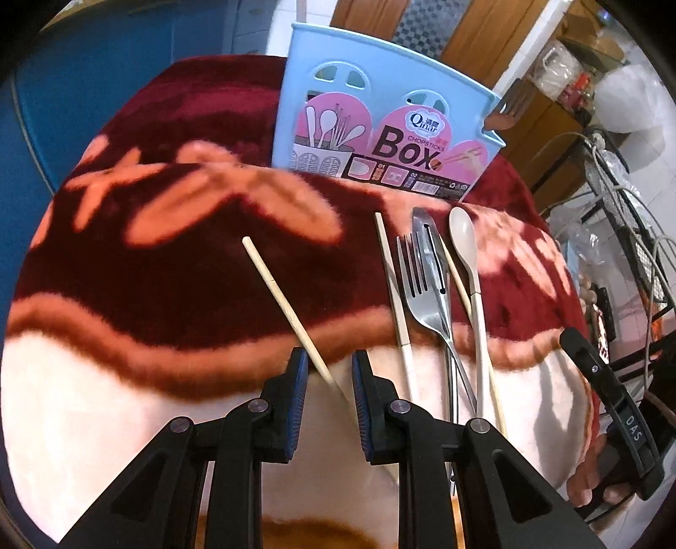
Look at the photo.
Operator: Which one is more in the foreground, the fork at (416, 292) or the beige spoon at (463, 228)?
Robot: The fork.
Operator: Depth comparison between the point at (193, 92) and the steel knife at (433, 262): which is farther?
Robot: The point at (193, 92).
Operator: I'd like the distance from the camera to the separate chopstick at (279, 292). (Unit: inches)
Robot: About 5.2in.
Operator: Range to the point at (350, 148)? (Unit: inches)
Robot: About 6.6in.
